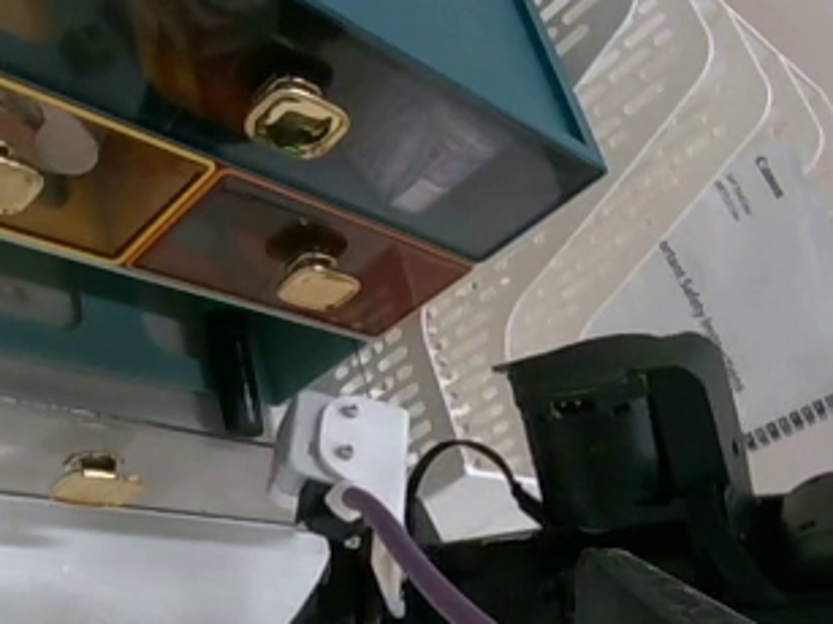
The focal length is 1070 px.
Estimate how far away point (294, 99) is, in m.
0.38
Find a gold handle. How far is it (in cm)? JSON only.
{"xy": [291, 118], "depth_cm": 38.6}
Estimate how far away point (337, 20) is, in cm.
36.3
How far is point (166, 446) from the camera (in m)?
0.44
